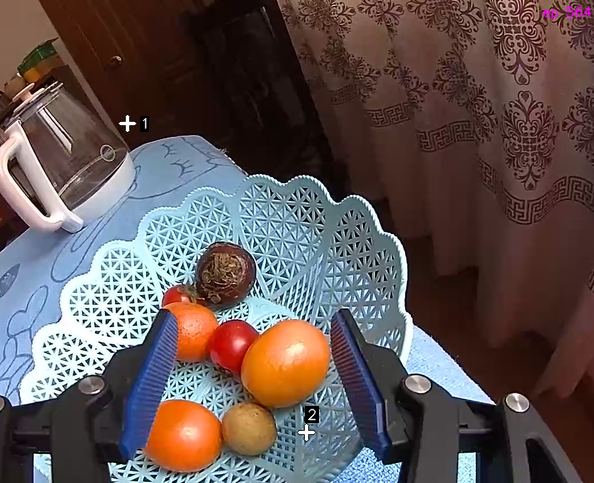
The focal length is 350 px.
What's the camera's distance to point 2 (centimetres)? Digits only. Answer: 13.9
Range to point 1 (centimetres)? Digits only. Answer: 178.0
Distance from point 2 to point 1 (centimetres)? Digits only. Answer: 205.7
